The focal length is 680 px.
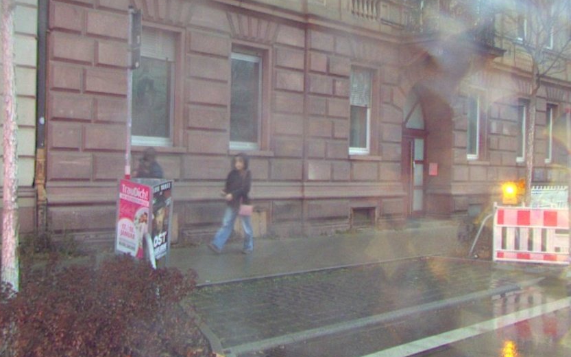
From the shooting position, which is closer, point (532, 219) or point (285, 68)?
point (532, 219)

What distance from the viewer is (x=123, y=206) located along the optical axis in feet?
26.1

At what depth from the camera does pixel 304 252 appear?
1121cm

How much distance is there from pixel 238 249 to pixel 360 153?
16.9 feet

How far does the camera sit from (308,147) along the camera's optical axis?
14199 millimetres

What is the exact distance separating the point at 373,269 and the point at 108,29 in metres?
5.42

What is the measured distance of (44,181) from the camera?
9.53 metres

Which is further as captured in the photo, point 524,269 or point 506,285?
point 524,269

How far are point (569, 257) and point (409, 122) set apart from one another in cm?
691

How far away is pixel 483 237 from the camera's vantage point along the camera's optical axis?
1292cm

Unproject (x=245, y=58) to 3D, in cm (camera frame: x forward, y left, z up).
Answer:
(1312, 78, 222)

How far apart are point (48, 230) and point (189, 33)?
426 centimetres

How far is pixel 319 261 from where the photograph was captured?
10.6 metres

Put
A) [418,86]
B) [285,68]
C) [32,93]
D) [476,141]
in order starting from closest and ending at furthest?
[32,93] → [285,68] → [418,86] → [476,141]

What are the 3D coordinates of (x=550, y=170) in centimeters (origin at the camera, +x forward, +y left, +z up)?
(2356, -829, 25)

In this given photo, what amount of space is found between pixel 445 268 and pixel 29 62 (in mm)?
7118

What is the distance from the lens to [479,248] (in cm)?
1279

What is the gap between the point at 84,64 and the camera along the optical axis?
1011cm

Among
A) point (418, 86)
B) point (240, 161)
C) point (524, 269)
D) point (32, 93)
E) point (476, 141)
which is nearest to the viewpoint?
point (32, 93)

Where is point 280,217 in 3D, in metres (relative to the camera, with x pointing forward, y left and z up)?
(13.55, 0.14, -0.75)

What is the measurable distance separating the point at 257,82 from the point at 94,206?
4.59 m

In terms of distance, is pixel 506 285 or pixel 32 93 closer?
pixel 32 93

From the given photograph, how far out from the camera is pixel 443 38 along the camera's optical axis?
1615cm
